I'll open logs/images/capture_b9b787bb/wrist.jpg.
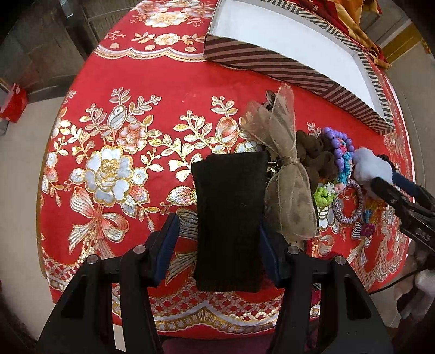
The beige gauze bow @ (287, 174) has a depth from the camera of 10.8 cm.
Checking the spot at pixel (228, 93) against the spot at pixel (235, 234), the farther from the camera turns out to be the spot at pixel (228, 93).
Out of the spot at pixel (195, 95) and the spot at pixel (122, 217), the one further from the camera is the spot at pixel (195, 95).
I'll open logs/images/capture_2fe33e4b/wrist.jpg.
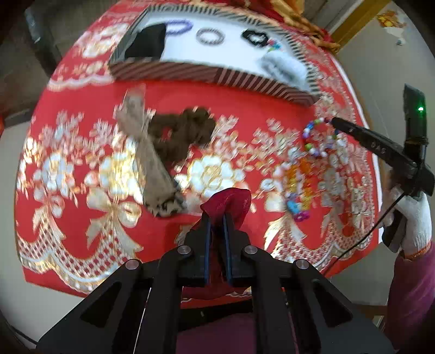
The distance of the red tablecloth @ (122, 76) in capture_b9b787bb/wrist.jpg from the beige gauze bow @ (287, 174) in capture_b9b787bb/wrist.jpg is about 18.5 cm.
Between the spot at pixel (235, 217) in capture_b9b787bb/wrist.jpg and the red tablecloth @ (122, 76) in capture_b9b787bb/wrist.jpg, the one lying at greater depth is the red tablecloth @ (122, 76) in capture_b9b787bb/wrist.jpg.
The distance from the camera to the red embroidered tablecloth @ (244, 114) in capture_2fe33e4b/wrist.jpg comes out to 21.3 cm.
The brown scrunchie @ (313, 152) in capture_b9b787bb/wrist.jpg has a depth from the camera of 12.8 cm.
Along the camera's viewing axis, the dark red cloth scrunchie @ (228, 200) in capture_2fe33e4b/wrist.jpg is 12.0 cm out.
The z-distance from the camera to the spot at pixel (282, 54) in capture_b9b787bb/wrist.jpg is 11.9 cm.
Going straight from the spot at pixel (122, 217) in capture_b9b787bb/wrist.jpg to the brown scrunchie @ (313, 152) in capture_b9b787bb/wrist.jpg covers 17.2 cm.
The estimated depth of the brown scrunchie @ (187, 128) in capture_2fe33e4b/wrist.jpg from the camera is 16.7 cm.
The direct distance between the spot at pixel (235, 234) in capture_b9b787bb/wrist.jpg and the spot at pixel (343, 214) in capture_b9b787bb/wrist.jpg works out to 13.7 cm.
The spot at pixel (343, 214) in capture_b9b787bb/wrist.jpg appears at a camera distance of 14.6 cm.
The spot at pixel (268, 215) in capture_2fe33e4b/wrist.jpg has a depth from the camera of 19.2 cm.
